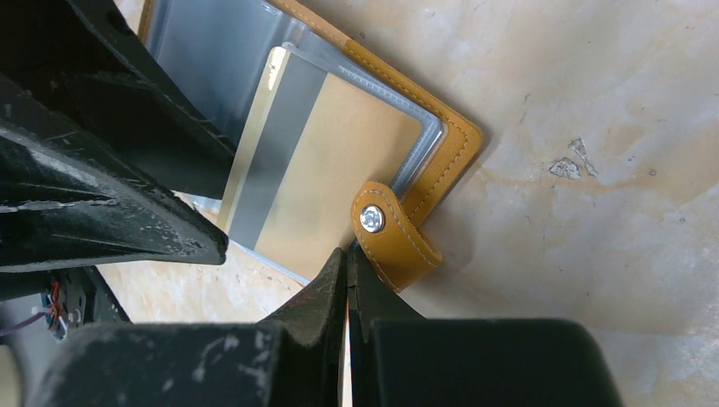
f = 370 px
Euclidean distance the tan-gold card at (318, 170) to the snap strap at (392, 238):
3.9 cm
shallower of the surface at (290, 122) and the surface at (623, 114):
the surface at (623, 114)
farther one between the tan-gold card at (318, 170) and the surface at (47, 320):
the surface at (47, 320)
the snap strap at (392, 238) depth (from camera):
12.4 cm
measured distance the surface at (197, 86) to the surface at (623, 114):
16.8 cm
